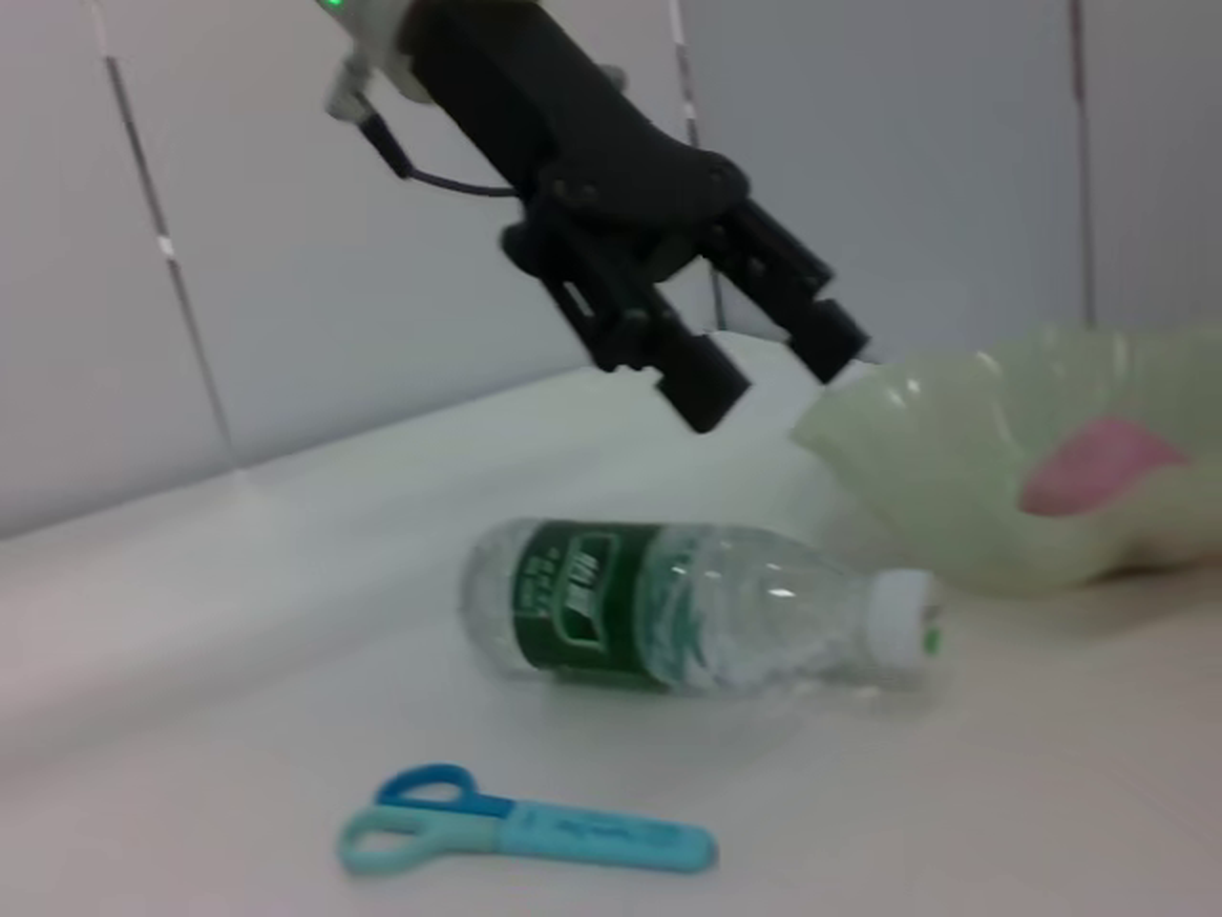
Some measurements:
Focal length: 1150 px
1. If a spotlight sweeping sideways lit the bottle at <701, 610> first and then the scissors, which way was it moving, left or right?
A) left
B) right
A
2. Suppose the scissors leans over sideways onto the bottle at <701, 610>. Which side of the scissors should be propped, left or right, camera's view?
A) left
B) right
B
